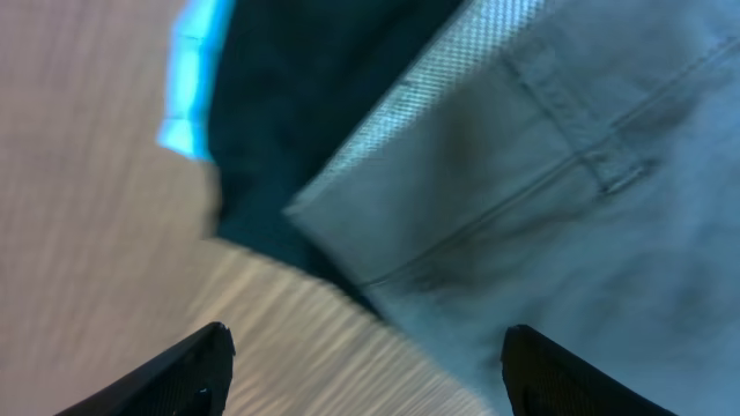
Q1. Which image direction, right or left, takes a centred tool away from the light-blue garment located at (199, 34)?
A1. Right

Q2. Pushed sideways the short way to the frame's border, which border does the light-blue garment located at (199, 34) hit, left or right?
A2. Left

